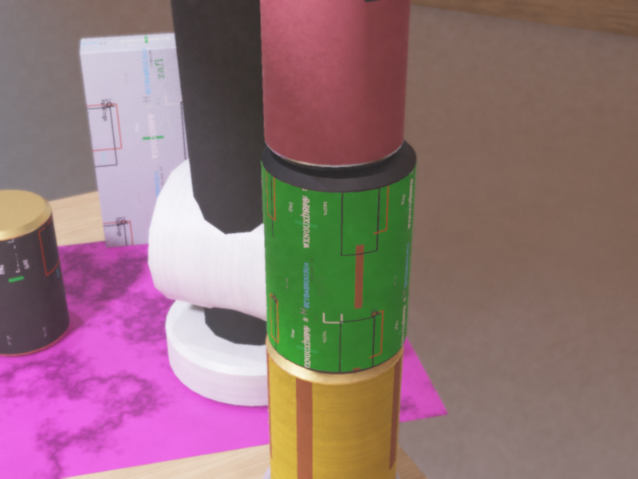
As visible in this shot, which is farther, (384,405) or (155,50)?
(155,50)

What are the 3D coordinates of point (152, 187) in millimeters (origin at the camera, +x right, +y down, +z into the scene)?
(-149, -47, 836)

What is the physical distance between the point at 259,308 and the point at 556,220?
177.9 cm

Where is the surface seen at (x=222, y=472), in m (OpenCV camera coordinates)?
(-0.063, 0.153, 0.613)

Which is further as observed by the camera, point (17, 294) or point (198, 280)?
point (17, 294)

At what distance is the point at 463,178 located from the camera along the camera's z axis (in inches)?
98.49

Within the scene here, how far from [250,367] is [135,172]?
25.6 cm

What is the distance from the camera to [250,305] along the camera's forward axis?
64.0 cm

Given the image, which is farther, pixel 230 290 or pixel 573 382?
pixel 573 382

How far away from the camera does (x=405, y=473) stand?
2.009 feet

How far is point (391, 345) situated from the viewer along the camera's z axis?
471 mm

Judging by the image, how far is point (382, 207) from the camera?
424mm

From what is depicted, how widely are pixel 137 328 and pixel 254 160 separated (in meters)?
0.224

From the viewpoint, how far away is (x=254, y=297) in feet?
2.077

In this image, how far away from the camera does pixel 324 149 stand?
41.2 centimetres

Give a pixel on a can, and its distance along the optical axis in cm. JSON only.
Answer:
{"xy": [332, 421], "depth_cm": 48.4}

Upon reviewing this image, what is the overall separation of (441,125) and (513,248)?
2.370 feet

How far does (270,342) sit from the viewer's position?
48.5 cm
